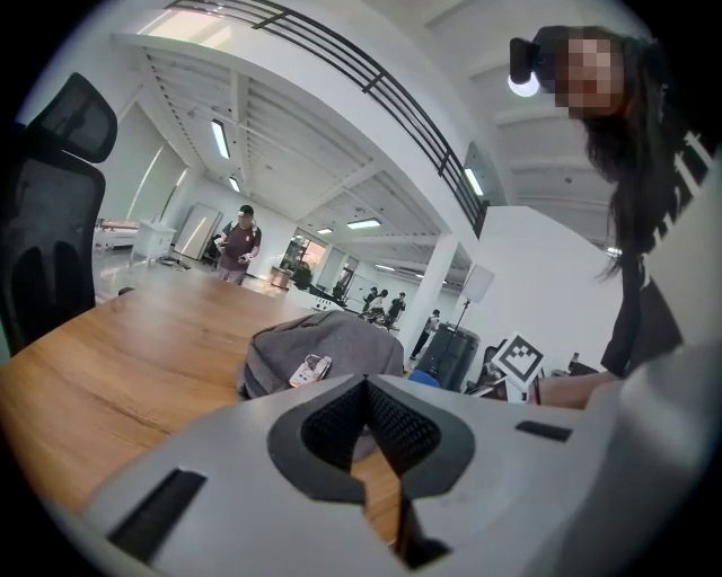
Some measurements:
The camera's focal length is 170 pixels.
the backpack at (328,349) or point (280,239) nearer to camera the backpack at (328,349)
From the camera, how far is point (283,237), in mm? 4833 mm
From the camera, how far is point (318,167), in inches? 96.7 in
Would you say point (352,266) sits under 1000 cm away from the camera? yes
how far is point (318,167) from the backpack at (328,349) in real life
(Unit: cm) 313.9 cm
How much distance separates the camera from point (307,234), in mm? 4798 mm
